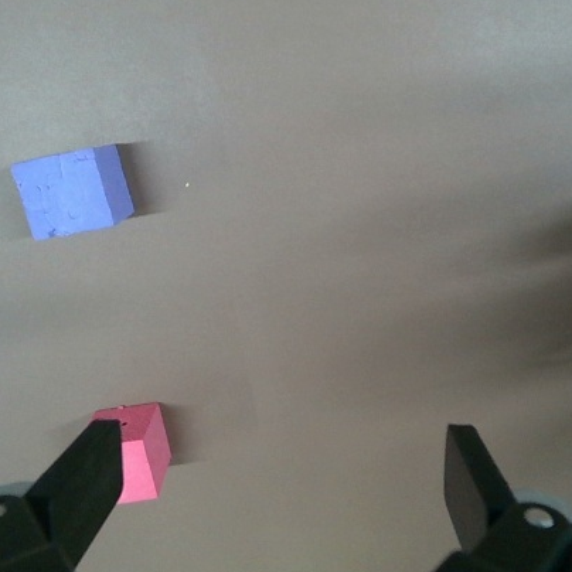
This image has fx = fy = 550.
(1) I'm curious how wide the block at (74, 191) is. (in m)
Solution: 0.075 m
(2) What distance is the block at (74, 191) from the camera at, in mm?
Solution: 401 mm
